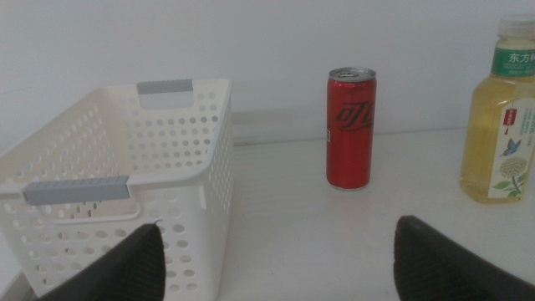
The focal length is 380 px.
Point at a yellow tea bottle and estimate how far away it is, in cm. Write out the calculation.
Position in the image: (503, 128)
Opposite edges: (491, 203), (519, 17)
Size in the image = √((519 − 491)² + (203 − 17)²) = 188 px
Actual size ≈ 20.1 cm
Depth = focal length × actual size ÷ size in the image = 380 × 20.1 ÷ 188 = 40.6 cm
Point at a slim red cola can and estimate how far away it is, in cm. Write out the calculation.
Position in the image: (350, 129)
Opposite edges: (350, 189), (352, 67)
Size in the image = √((352 − 350)² + (189 − 67)²) = 122 px
Actual size ≈ 15.3 cm
Depth = focal length × actual size ÷ size in the image = 380 × 15.3 ÷ 122 = 47.7 cm
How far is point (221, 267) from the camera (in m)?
0.369
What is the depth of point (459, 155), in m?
0.555
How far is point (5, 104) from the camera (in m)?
0.605
